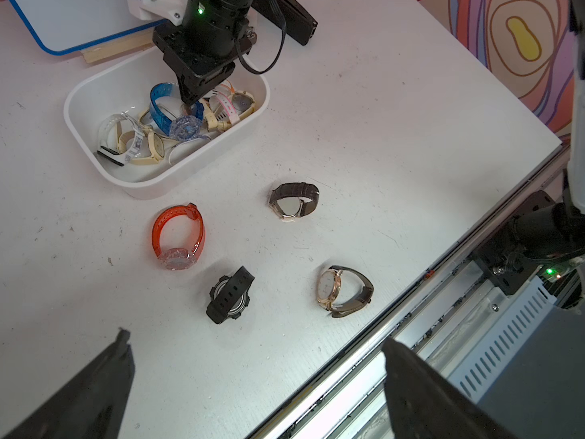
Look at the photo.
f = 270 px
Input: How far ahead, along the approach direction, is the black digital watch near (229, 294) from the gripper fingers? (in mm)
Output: That'd be 146 millimetres.
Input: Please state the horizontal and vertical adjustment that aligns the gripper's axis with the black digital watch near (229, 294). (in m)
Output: The gripper should go 0.025 metres to the left and 0.113 metres down.
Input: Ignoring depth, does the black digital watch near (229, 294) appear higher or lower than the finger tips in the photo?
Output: In the photo, the black digital watch near (229, 294) appears higher than the finger tips.
